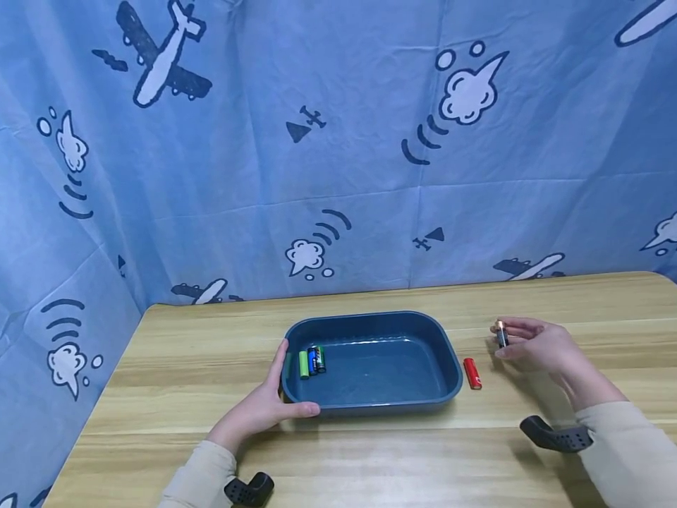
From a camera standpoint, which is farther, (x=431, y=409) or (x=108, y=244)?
(x=108, y=244)

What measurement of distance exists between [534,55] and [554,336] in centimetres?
39.1

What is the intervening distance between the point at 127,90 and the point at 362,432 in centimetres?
61.5

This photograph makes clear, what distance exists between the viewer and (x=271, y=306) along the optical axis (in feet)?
2.236

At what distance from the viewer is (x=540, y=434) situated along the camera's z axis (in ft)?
1.321

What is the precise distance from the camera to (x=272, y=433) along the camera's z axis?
1.542ft

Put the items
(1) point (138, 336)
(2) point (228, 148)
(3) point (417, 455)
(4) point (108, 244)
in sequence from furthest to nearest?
(1) point (138, 336)
(4) point (108, 244)
(2) point (228, 148)
(3) point (417, 455)

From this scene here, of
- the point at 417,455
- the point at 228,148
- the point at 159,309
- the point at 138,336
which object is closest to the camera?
the point at 417,455

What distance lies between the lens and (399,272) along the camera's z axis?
0.663 meters

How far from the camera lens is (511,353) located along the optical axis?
0.497 metres

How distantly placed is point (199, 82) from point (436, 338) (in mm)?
523

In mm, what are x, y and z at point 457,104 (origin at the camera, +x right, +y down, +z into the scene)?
(160, -223, 479)

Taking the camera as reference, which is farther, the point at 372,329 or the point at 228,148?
the point at 372,329

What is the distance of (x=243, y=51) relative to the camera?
41.8 cm

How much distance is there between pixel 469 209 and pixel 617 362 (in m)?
0.324

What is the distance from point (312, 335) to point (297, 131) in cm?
36.6

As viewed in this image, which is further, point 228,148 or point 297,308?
point 297,308

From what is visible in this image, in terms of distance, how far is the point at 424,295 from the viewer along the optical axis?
67.9 cm

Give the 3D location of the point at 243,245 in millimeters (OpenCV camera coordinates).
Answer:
(-174, -17, 601)

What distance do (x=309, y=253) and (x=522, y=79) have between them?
1.359 ft

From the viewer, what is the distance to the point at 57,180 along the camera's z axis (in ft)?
1.432

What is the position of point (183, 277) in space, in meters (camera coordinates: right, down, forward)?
(-0.307, 0.053, 0.638)

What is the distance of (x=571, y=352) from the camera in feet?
1.418
